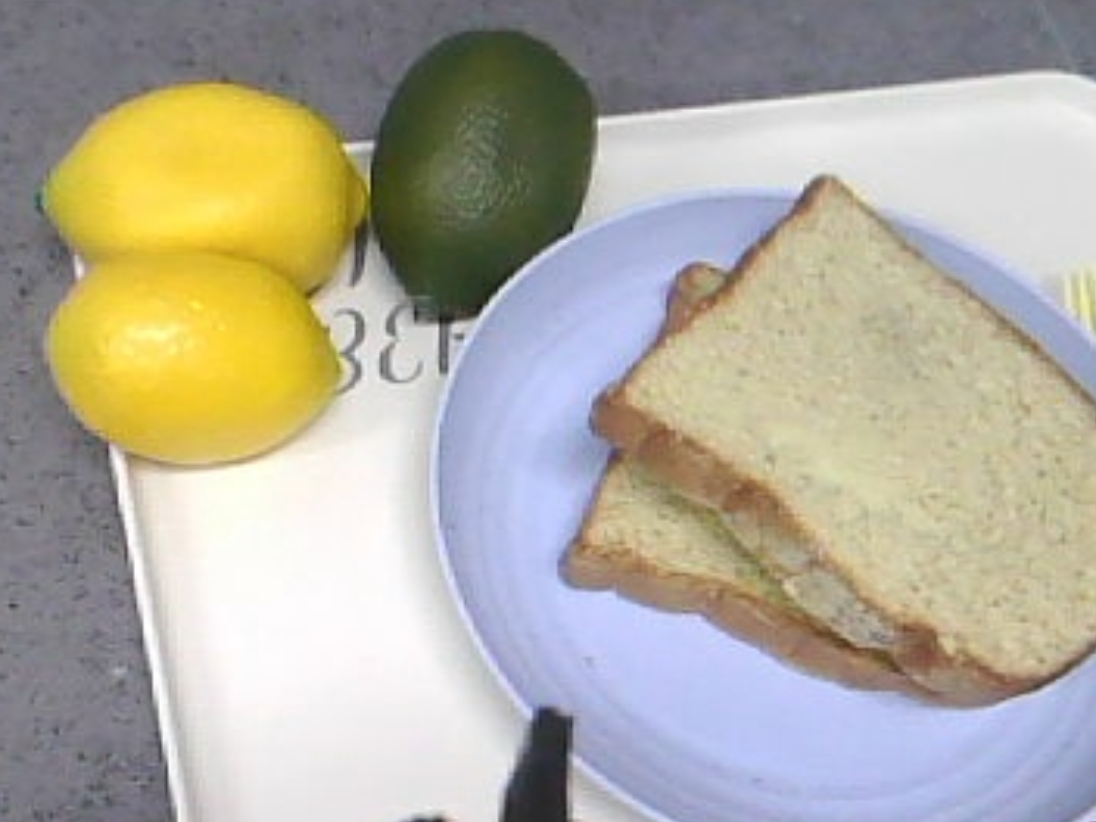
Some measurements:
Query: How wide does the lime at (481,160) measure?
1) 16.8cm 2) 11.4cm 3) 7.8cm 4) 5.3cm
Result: 3)
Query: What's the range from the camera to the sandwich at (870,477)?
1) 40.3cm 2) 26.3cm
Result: 1)
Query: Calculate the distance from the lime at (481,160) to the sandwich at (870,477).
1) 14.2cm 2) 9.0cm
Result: 1)
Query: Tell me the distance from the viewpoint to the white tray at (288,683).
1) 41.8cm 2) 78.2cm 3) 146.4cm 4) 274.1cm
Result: 1)
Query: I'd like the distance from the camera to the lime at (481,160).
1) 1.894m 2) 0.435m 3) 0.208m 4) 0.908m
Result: 2)
